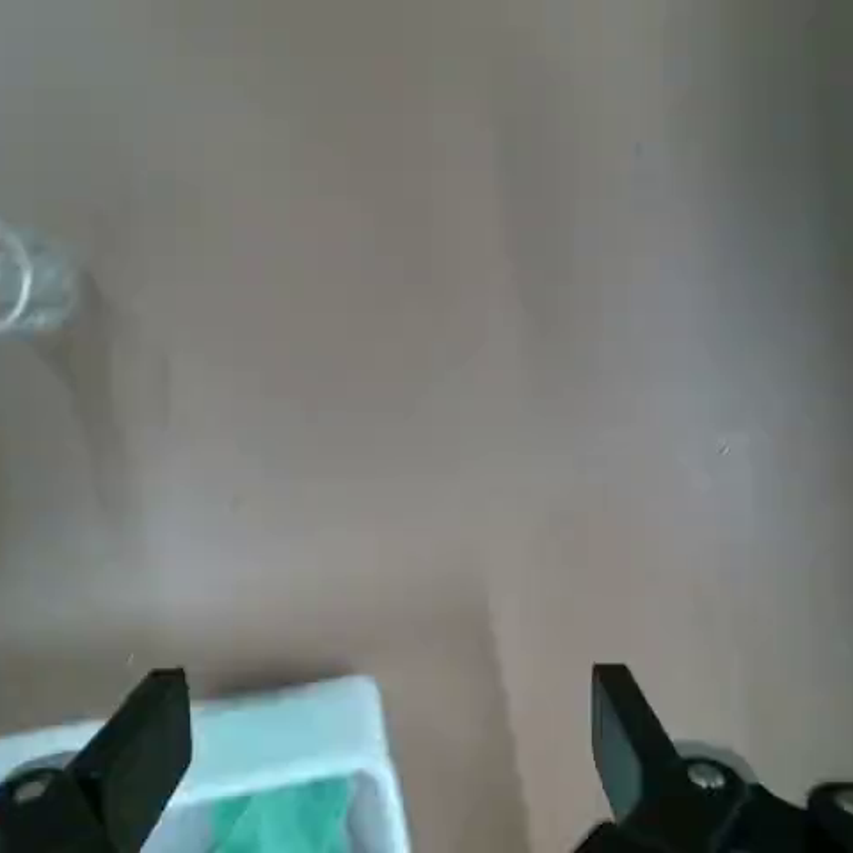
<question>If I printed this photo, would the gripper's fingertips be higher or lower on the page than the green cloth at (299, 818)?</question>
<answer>higher</answer>
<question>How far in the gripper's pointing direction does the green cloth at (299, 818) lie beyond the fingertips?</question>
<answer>about 18cm</answer>
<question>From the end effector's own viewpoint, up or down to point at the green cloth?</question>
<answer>down</answer>
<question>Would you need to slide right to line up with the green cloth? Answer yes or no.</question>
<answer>no</answer>
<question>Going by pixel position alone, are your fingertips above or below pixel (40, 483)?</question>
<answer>below</answer>
